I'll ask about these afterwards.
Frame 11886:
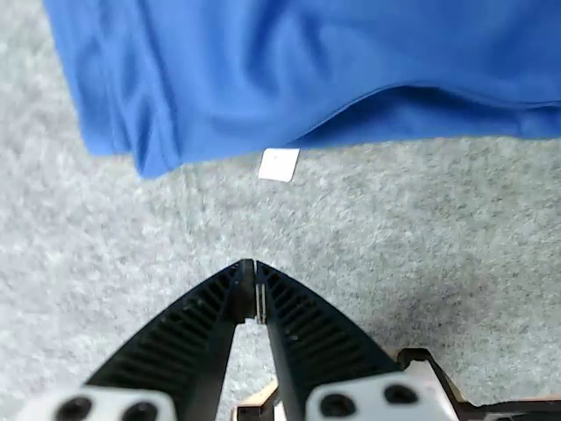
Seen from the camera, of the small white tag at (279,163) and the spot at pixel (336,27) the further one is the small white tag at (279,163).
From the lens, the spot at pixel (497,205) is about 18 centimeters away.
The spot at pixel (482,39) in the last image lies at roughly 15 centimeters from the camera.
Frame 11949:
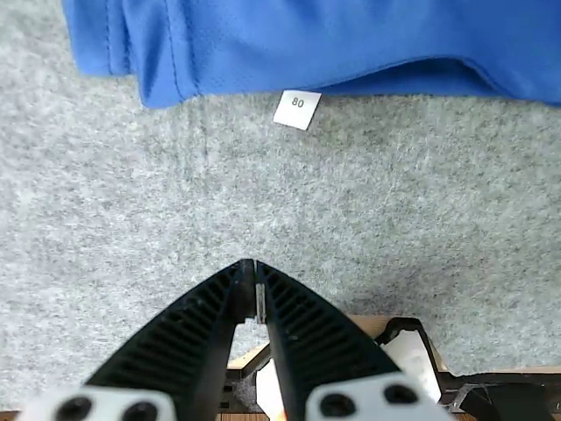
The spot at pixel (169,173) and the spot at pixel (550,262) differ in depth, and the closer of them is the spot at pixel (169,173).
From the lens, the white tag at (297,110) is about 15 centimeters away.
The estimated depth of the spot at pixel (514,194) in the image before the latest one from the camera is 18 centimeters.
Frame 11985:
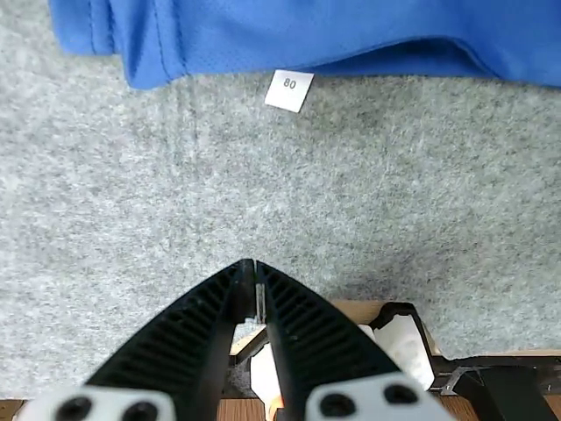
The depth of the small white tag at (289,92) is 15 centimeters.
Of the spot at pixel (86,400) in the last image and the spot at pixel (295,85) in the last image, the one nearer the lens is the spot at pixel (86,400) in the last image.
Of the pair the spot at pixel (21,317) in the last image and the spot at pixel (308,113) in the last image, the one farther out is the spot at pixel (21,317) in the last image.
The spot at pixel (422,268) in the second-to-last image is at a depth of 20 centimeters.
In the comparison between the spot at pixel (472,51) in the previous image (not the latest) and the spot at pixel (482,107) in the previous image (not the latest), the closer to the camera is the spot at pixel (472,51) in the previous image (not the latest).
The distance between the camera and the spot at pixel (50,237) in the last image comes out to 18 centimeters.
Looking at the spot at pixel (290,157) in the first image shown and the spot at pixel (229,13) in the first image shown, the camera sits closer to the spot at pixel (229,13) in the first image shown.
